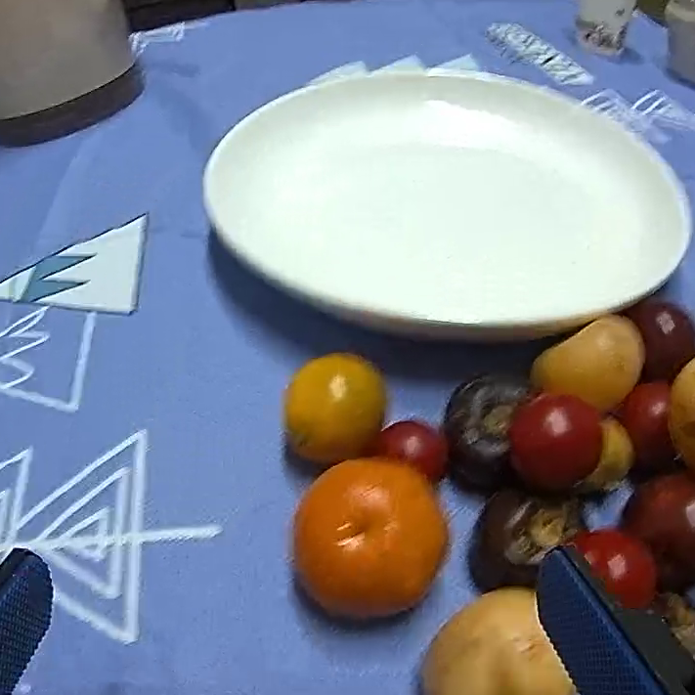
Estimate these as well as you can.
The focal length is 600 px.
Query: Quick check: the small orange citrus at (x=368, y=526) wider than 7 centimeters? Yes or no?
Result: no
Query: Which of the small orange citrus at (x=368, y=526) and the tan round fruit at (x=492, y=675) is at the greater distance from the camera? Answer in a sentence.
Result: In terms of distance to the camera, between the small orange citrus at (x=368, y=526) and the tan round fruit at (x=492, y=675) the larger belongs to the small orange citrus.
